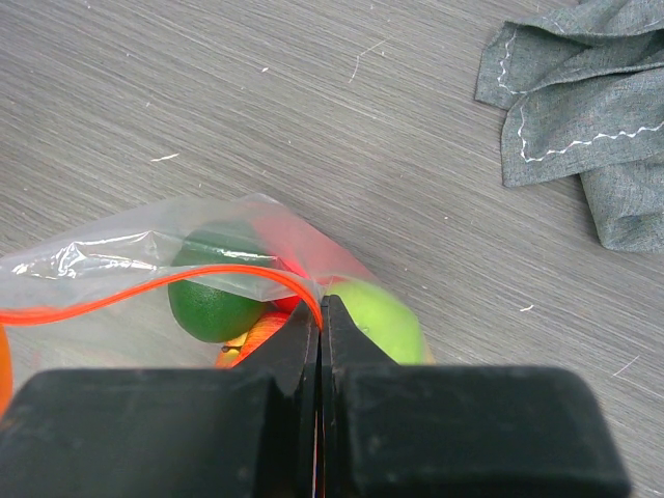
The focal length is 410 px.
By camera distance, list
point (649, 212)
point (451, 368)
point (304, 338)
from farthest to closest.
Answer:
point (649, 212)
point (304, 338)
point (451, 368)

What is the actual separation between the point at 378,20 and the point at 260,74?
0.406ft

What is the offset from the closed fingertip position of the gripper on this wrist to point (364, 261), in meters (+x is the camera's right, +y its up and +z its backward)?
(0.035, 0.011, -0.199)

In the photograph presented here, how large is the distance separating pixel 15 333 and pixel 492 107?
18.16 inches

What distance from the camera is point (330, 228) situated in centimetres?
35.3

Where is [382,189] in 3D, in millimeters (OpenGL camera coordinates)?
(49, 57, -358)

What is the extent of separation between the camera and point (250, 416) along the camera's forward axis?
0.04 metres

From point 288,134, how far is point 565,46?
0.26 m

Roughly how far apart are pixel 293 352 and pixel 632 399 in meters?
0.36

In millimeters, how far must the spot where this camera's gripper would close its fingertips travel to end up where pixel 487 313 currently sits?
238

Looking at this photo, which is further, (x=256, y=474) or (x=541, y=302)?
(x=541, y=302)

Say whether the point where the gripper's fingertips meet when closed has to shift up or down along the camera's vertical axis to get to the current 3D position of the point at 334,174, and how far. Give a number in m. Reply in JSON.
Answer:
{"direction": "up", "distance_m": 0.088}

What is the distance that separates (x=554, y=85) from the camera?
0.35 metres

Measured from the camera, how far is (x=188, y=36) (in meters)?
0.38

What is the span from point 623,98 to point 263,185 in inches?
11.83

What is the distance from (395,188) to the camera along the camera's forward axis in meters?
0.36

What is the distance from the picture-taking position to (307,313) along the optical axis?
0.12 metres

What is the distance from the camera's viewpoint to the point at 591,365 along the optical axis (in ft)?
1.09

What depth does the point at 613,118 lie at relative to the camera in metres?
0.33

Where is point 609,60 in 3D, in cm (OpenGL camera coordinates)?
(24.3, 16.6, -34.6)

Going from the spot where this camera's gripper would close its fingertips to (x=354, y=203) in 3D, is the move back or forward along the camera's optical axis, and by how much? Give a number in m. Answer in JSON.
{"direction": "forward", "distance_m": 0.207}

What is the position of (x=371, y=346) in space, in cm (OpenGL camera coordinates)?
(1.0, -2.1, -9.4)

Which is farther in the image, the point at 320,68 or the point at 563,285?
the point at 320,68

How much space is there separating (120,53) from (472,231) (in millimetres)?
364

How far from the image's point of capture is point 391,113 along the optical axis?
0.37 m

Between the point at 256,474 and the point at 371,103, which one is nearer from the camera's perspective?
the point at 256,474

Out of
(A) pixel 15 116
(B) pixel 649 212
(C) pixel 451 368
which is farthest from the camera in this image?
(A) pixel 15 116
